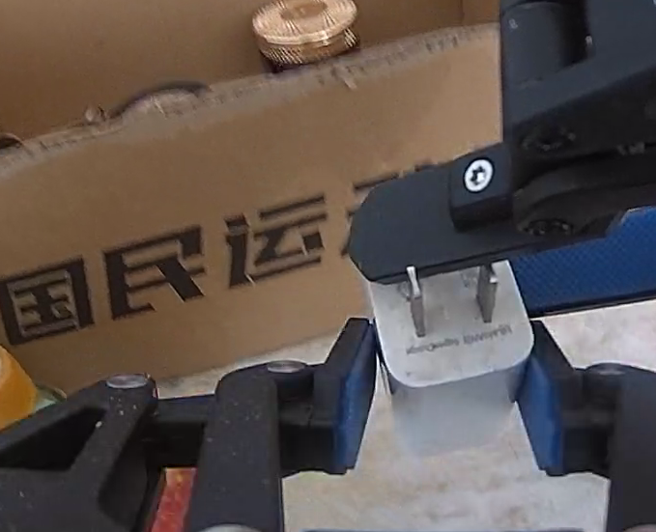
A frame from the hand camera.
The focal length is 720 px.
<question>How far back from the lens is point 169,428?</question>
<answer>10.0 centimetres</answer>
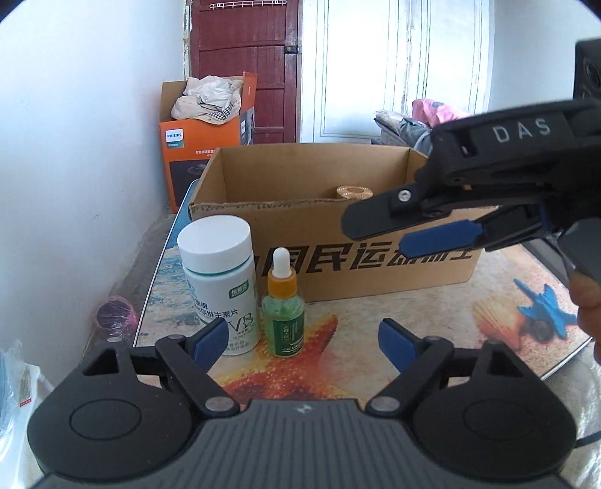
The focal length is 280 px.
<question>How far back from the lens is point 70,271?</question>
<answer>68.7 centimetres</answer>
